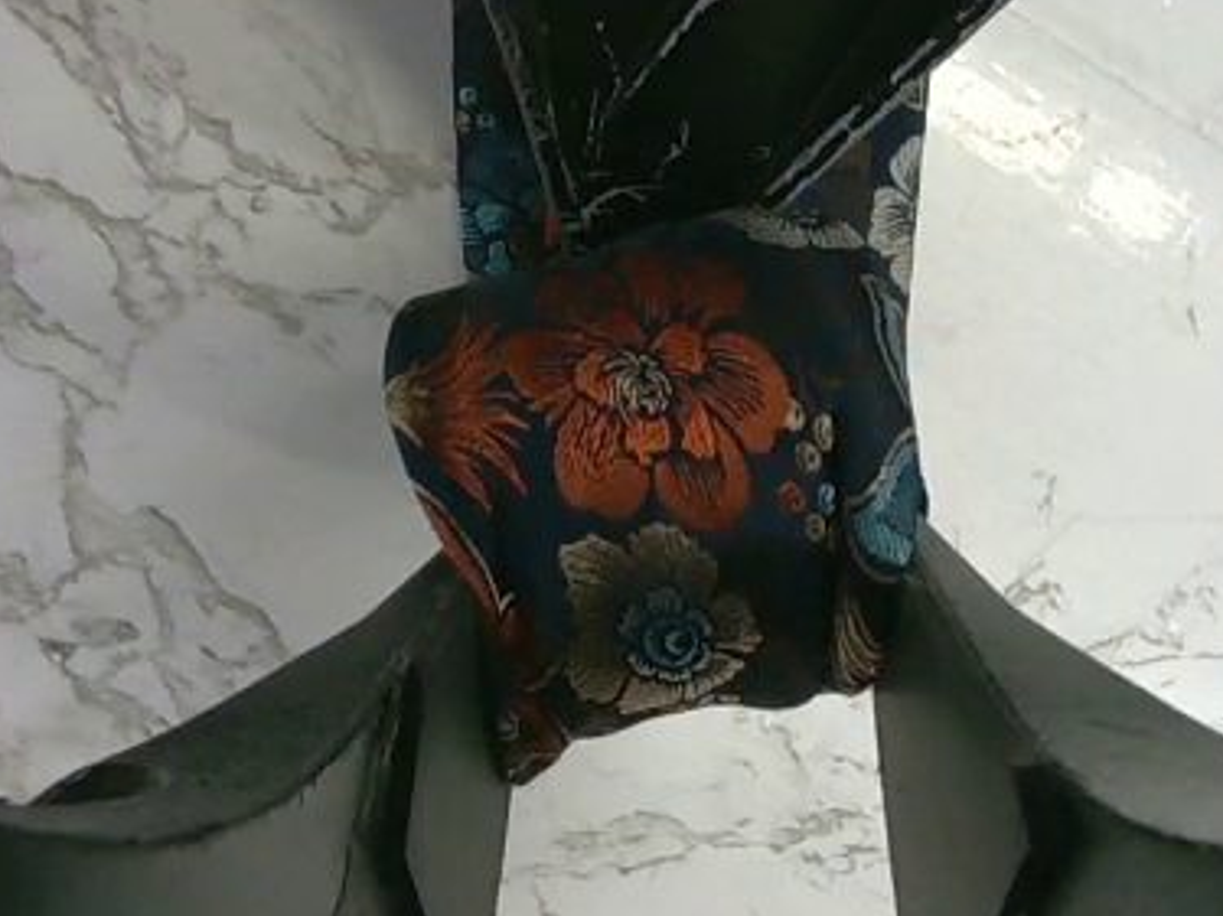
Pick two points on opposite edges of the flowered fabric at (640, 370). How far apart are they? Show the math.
True size ≈ 5.3 cm
Edges: (389, 372), (904, 368)
Size in pixels = √((904 − 389)² + (372 − 368)²) = 515 px
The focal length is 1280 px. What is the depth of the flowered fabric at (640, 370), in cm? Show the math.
Distance from the camera = focal length × true size / size in pixels = 1280 × 5.3 / 515 = 13.2 cm
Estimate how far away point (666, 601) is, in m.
0.126
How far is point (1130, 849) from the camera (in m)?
0.058
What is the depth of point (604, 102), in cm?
15.0
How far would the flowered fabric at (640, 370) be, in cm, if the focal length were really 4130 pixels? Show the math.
Distance from the camera = focal length × true size / size in pixels = 4130 × 5.3 / 515 = 42.5 cm
